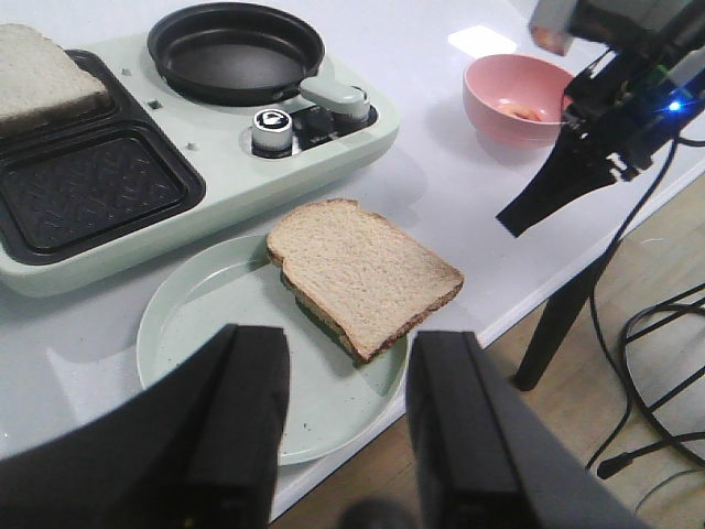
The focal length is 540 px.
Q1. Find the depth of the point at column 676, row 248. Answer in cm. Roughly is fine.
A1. 163 centimetres

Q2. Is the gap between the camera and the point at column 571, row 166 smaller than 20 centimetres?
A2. No

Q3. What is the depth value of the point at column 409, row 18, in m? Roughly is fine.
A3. 0.78 metres

